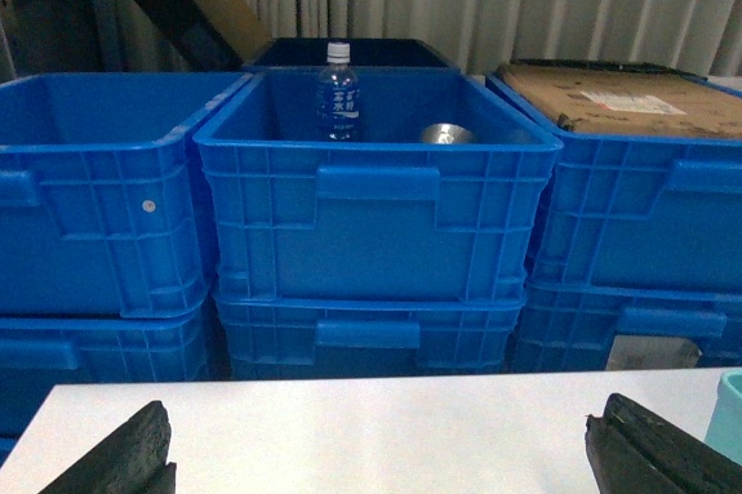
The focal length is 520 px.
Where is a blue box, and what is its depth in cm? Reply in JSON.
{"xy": [385, 218], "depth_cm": 46.5}
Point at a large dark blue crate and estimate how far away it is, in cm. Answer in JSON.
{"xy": [640, 212], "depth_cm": 49.9}
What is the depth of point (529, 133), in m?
0.49
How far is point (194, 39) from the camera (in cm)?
115.3
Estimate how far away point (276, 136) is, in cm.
81.5
